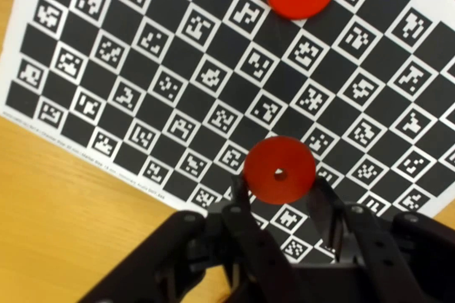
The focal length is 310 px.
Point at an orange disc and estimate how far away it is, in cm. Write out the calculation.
Location: (280, 161)
Edge pixels: (265, 139), (294, 201)
Apparent size = √((294 − 265)² + (201 − 139)²) = 68 px
True size ≈ 3.6 cm
Depth = focal length × true size / apparent size = 310 × 3.6 / 68 = 16.4 cm
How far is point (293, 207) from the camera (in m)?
0.220
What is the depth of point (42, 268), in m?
0.266
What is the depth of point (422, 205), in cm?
21.0
